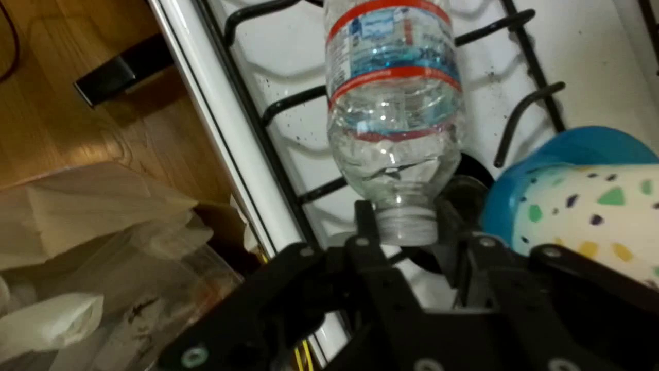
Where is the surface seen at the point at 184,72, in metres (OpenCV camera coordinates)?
(-0.104, -0.081, 0.266)

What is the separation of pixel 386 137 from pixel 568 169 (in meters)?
0.14

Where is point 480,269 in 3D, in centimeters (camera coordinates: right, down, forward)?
(4.3, 2.4, 11.1)

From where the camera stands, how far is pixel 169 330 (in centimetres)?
40.5

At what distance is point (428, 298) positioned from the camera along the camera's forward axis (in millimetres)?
290

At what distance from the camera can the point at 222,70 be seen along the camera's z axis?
0.24 metres

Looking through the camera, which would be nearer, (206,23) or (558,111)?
(206,23)

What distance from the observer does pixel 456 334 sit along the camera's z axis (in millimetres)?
88

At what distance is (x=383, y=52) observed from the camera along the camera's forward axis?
5.83 inches

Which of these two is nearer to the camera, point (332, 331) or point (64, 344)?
point (332, 331)

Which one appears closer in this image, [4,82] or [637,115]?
[637,115]

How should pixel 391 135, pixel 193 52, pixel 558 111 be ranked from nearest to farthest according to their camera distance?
pixel 391 135 → pixel 193 52 → pixel 558 111

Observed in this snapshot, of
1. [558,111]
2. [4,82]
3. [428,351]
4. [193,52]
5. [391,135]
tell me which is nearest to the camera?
[428,351]

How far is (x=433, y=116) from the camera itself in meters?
0.15

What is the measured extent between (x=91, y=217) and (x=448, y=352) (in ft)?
1.05

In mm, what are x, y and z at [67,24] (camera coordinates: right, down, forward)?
(-729, -448, 1041)

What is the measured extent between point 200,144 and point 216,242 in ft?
2.45

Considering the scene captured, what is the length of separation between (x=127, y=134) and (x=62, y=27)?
334 mm

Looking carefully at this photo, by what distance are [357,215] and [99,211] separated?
272 millimetres

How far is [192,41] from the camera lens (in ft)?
0.79

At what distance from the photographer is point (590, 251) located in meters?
0.18

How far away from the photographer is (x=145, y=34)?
1.09 meters

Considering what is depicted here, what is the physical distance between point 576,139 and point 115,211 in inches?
13.80
